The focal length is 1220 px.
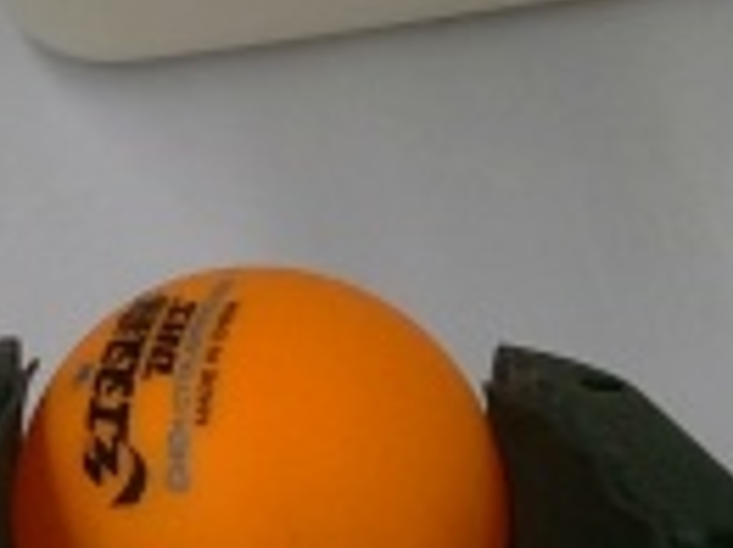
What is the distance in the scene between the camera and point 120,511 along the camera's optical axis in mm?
80

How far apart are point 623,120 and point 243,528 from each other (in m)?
0.266

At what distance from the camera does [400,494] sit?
8.4 cm

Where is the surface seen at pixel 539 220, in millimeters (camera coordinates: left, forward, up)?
(-41, 312, 13)

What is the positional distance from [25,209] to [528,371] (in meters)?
0.212

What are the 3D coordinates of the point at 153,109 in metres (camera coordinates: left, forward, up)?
(0.054, 0.305, 0.042)

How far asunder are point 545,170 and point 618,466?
239 millimetres

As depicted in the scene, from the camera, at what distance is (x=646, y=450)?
87 mm

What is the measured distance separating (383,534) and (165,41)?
0.231 meters

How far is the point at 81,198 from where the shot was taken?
0.292 metres

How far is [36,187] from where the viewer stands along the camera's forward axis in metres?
0.291

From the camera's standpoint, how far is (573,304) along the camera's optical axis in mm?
305

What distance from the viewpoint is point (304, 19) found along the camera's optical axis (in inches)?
11.95

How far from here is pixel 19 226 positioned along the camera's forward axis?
0.938 feet

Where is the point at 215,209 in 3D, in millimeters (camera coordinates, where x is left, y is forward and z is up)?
(37, 297, 16)

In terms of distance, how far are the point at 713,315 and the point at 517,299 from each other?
47 mm

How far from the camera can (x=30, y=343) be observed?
0.903 feet
